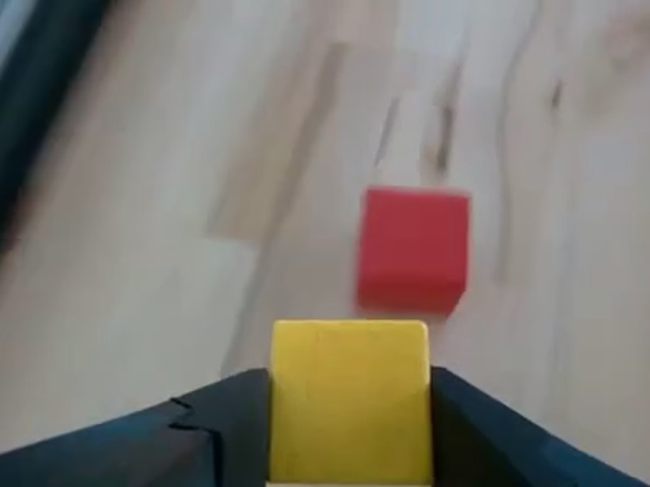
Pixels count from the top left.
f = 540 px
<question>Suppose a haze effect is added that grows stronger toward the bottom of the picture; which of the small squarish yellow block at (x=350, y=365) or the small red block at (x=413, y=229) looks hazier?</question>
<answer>the small squarish yellow block</answer>
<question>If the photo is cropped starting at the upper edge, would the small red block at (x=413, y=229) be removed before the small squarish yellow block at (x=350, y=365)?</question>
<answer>yes</answer>
